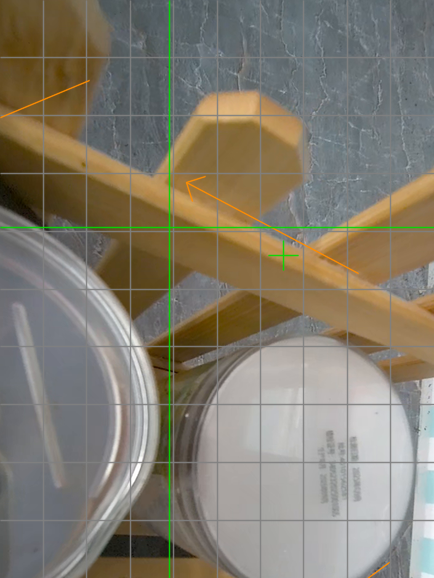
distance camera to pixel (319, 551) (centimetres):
11
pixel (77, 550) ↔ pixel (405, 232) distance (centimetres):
9
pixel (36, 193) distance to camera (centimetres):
9
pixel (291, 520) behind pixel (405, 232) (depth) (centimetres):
2
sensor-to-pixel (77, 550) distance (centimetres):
7
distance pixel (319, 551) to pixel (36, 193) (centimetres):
12
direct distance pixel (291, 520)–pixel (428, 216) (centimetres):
9
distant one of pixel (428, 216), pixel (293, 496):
pixel (293, 496)
